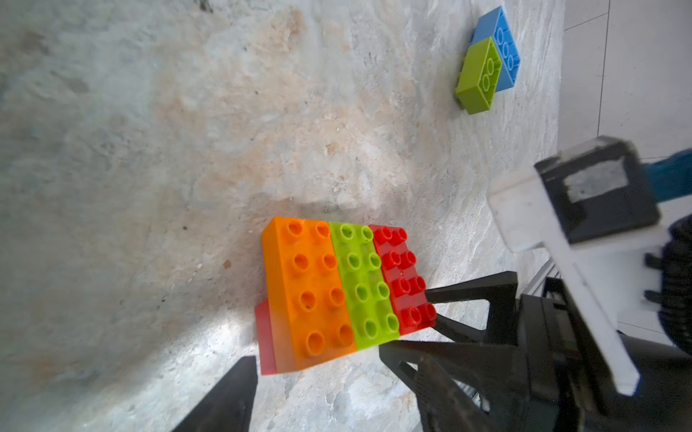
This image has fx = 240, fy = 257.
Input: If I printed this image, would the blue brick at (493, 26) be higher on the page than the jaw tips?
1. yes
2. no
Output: 1
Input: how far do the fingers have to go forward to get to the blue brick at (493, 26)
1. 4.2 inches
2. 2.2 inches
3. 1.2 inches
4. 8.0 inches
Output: 4
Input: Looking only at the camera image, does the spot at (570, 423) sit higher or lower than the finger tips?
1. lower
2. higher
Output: 1
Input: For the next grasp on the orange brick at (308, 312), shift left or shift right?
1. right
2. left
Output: 2
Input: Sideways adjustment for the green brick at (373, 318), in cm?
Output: right by 1.8 centimetres
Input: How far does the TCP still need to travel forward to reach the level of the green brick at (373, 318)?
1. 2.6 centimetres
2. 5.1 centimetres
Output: 1
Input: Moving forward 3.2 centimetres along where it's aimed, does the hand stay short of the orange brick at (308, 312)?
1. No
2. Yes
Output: 1
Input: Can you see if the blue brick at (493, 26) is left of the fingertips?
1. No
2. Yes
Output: 1
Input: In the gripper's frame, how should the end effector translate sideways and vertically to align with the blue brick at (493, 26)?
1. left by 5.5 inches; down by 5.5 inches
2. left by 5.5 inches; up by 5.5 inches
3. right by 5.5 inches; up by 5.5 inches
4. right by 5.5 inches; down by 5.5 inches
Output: 3
